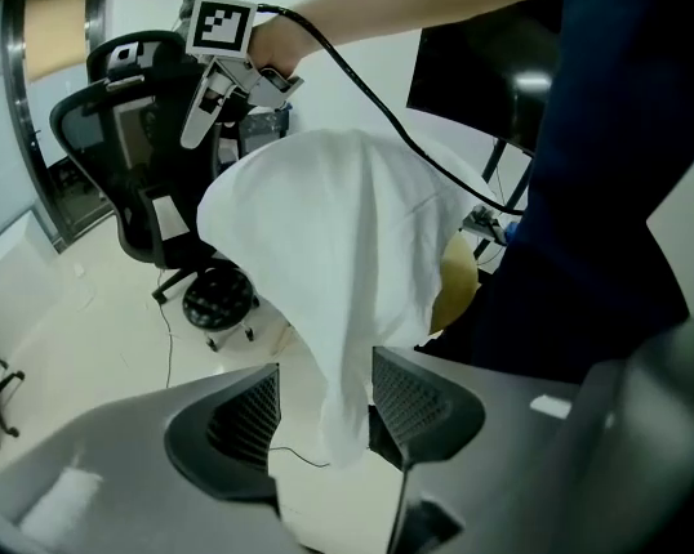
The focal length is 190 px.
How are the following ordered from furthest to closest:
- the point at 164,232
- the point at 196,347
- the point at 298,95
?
1. the point at 298,95
2. the point at 196,347
3. the point at 164,232

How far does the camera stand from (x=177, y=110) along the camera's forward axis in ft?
0.92

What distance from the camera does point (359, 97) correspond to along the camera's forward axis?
932mm

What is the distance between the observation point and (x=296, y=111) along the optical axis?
3.593ft

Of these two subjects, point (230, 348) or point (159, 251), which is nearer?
point (159, 251)

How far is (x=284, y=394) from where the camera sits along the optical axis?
77.6 cm

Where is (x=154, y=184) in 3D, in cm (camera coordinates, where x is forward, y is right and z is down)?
(36.9, -55.9, -26.1)

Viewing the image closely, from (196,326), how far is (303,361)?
1.687 feet

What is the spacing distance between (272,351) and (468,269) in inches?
34.68

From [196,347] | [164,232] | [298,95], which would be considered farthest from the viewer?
[298,95]

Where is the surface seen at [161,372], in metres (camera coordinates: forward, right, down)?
(0.658, -0.872, 0.496)

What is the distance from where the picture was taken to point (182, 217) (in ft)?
1.67

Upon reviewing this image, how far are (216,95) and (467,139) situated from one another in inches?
51.37

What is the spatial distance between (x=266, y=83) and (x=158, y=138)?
454 mm

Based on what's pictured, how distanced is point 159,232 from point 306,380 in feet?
2.81

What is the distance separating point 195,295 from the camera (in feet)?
2.41

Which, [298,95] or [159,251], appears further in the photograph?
[298,95]

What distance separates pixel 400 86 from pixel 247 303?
1.45 m

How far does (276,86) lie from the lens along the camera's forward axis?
0.571 ft

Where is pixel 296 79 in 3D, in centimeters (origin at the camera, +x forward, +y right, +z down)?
(17.8, -6.1, -26.4)

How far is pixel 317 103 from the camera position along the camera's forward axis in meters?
1.02

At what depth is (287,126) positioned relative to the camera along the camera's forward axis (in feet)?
3.84

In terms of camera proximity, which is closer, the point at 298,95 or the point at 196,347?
the point at 196,347
